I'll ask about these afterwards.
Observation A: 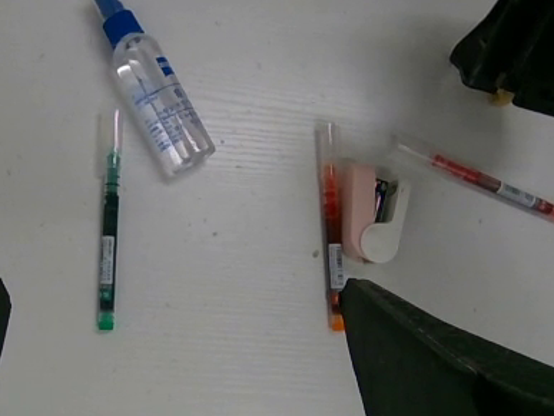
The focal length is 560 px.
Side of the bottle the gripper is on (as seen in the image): right
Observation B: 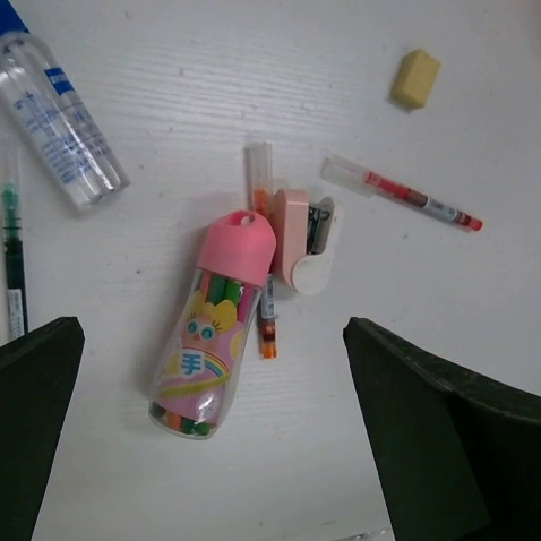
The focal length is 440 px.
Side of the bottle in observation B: left.
